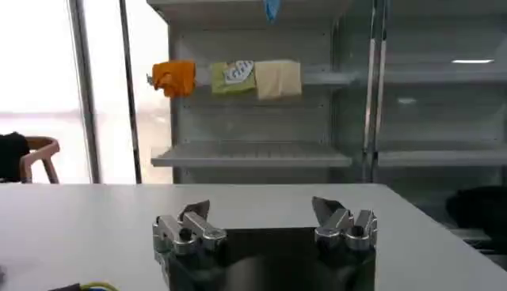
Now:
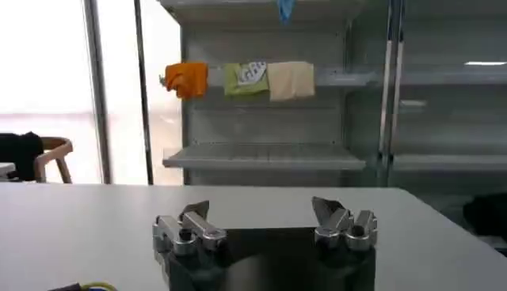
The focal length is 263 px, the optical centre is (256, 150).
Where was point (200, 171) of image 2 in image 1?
[189, 169]
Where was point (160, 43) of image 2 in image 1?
[148, 41]
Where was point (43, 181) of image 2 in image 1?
[30, 182]
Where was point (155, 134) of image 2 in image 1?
[143, 133]
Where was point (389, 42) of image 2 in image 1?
[372, 41]
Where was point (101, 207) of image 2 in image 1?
[88, 206]
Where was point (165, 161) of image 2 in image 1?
[153, 160]
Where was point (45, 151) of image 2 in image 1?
[31, 151]
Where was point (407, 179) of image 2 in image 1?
[393, 175]
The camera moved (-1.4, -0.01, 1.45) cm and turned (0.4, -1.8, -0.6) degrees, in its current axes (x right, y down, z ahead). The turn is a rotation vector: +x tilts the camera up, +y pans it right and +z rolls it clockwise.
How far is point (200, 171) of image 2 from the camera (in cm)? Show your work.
Same point in image 1: (189, 169)
Lens distortion: small
Without the rotation = (189, 169) rotated by (-0.4, 1.8, 0.6) degrees = (197, 170)
Shift in x = 197 - 200 = -3 px, too small to triangulate
Depth by eye ≈ 155.2 cm
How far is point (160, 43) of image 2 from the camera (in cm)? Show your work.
Same point in image 1: (148, 41)
Lens distortion: small
Without the rotation = (148, 41) rotated by (-0.4, 1.8, 0.6) degrees = (159, 43)
Shift in x = 159 - 160 = -1 px, too small to triangulate
Depth by eye ≈ 169.3 cm
